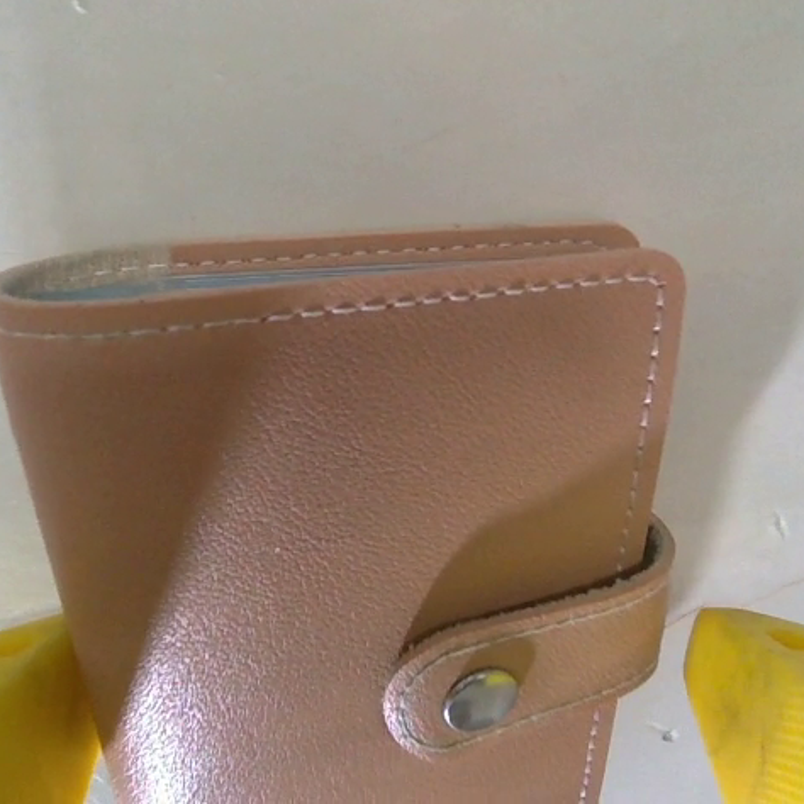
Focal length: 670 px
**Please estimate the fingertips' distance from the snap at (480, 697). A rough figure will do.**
It's 14 mm.

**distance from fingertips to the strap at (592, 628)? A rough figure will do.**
Approximately 26 mm.

